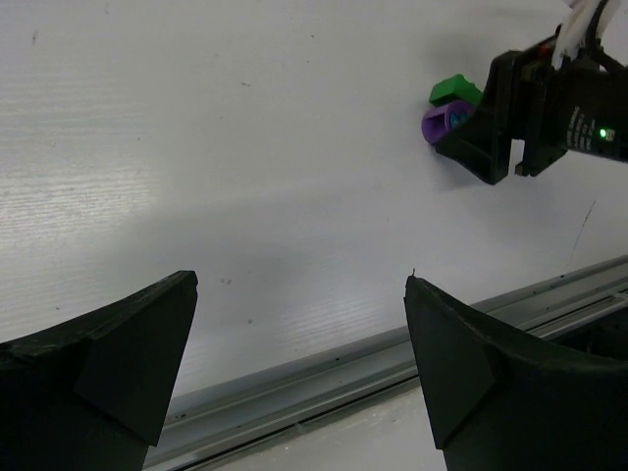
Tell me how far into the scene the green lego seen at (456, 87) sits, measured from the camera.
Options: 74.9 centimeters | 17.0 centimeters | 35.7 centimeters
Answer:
35.7 centimeters
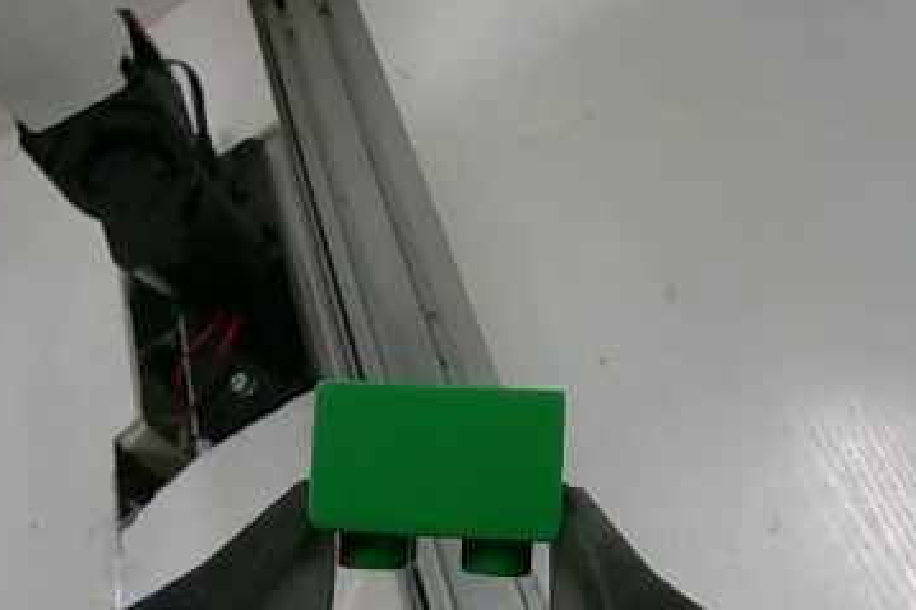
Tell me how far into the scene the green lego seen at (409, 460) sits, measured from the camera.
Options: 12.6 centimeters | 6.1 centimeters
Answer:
12.6 centimeters
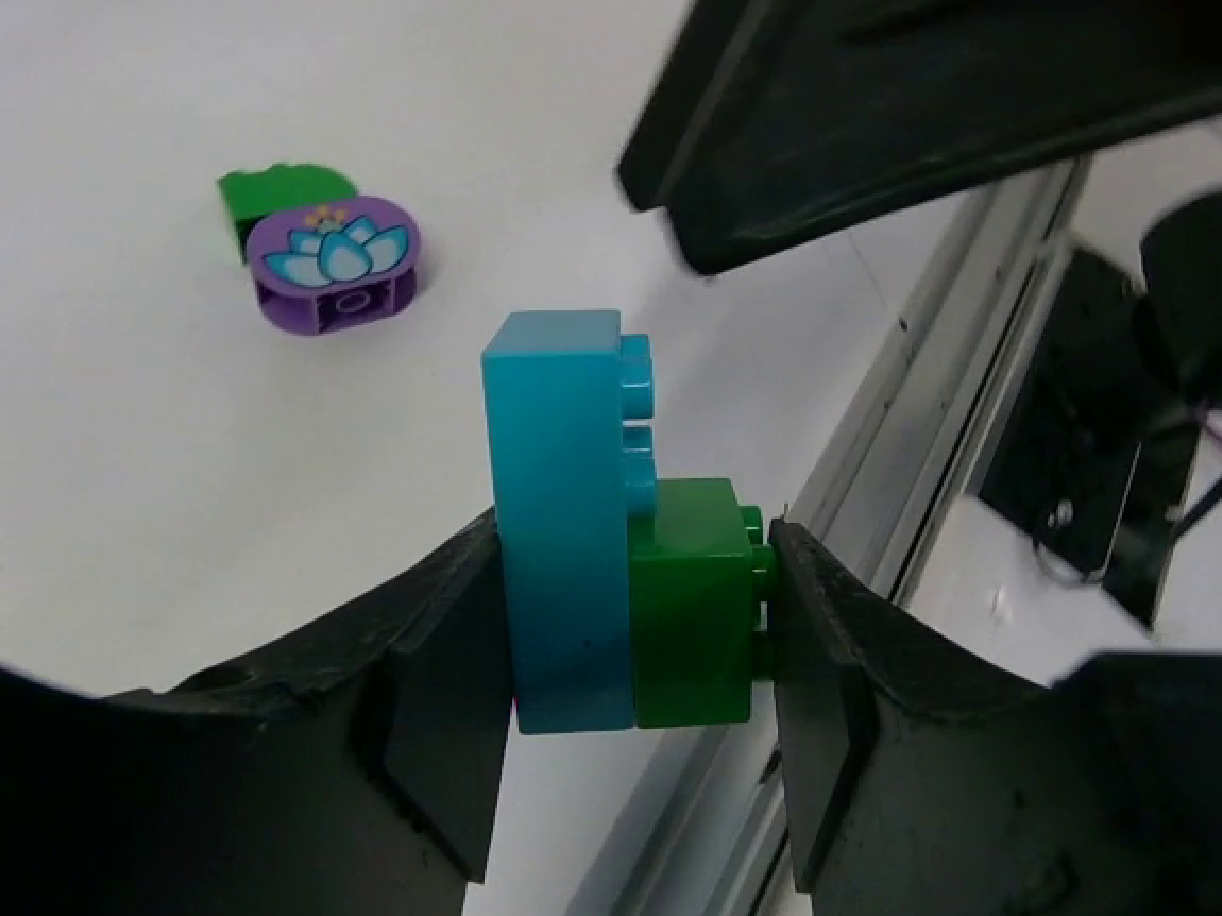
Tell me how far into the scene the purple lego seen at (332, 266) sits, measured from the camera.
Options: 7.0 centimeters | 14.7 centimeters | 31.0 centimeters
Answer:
31.0 centimeters
